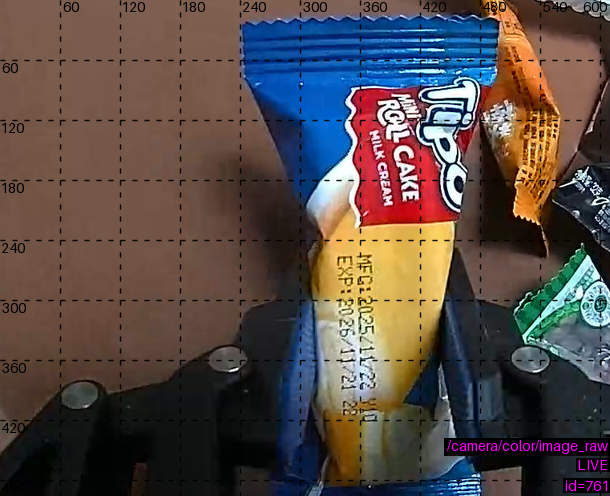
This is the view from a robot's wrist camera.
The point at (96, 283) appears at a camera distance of 15.2cm.
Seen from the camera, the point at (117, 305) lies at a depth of 15.2cm.
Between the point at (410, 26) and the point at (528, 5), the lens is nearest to the point at (410, 26).
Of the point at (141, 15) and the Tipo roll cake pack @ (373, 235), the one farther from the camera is the point at (141, 15).
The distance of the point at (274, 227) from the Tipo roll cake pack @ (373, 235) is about 7.4cm.
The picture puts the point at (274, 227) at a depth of 17.0cm.
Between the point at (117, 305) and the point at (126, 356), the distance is 1.6cm.
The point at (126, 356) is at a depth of 14.9cm.
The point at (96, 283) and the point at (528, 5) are 24.8cm apart.
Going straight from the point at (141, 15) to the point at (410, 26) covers 12.8cm.
